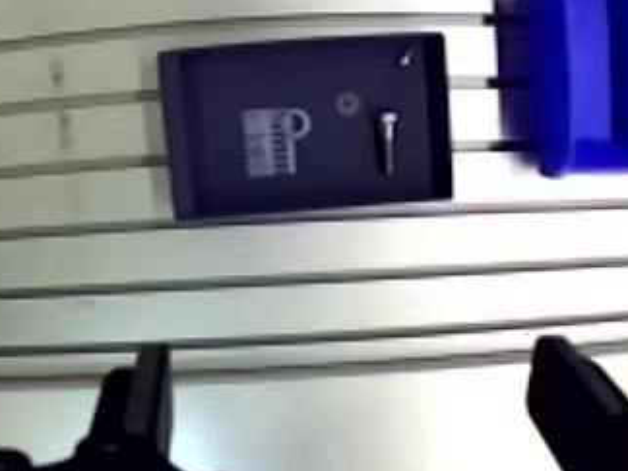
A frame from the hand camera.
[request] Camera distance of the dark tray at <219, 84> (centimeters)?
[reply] 54.5 centimeters
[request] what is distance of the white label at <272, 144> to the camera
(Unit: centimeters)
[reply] 55.7 centimeters
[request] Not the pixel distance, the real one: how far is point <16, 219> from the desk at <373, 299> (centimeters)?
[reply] 29.2 centimeters
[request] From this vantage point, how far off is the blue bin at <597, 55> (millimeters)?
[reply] 571 millimeters
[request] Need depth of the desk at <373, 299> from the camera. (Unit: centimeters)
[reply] 59.8 centimeters
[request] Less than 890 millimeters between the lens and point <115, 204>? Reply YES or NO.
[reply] YES
